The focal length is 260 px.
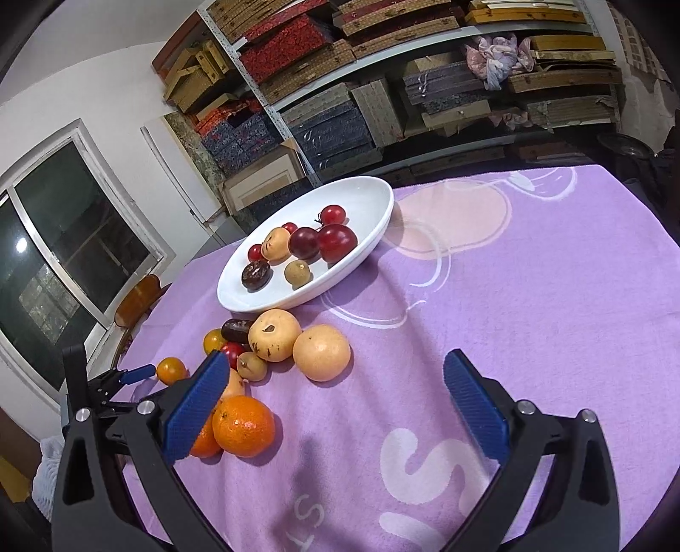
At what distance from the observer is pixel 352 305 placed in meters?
0.23

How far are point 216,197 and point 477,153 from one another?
164.7 centimetres

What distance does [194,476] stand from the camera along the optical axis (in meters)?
0.16

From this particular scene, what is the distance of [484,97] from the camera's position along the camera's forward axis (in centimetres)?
84.7

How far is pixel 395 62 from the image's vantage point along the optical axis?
94.0cm

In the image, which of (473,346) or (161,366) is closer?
(473,346)

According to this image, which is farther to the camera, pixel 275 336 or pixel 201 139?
pixel 201 139

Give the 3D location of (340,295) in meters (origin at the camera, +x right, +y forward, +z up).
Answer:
(0.004, 0.250, -0.014)

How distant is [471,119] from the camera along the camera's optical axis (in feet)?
3.09

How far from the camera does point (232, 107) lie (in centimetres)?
144.4

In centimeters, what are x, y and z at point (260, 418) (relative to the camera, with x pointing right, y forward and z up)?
(-5.2, 15.8, -9.5)

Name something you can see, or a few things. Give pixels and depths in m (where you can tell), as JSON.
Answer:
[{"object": "small red tomato", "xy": [231, 351]}, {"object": "pale round fruit", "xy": [321, 351], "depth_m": 0.177}, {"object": "white plate", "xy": [374, 200], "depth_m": 0.319}]

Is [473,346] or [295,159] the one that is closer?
[473,346]

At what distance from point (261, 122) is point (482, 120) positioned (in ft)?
4.07

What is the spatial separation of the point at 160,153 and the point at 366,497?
6.059 feet

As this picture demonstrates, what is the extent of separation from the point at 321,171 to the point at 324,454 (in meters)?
1.51

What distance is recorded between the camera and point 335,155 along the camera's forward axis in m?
1.35

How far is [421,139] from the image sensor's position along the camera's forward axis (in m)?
1.17
